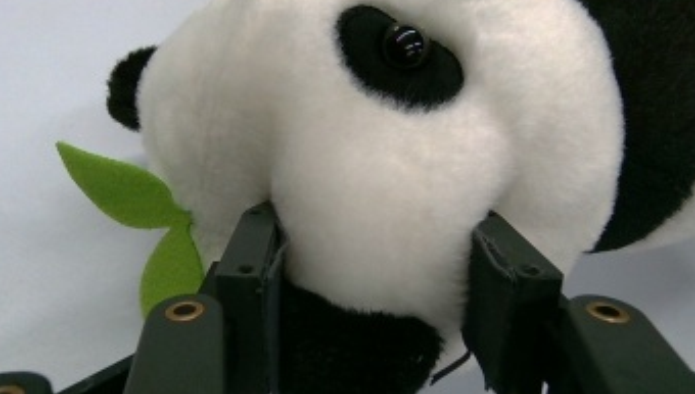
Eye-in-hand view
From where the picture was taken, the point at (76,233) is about 0.15 m away.
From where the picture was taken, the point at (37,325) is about 0.13 m away.
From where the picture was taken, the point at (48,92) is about 0.18 m away.
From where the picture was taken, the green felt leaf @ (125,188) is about 0.14 m away.
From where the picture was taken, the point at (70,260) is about 0.14 m away.
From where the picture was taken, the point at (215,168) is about 0.11 m away.
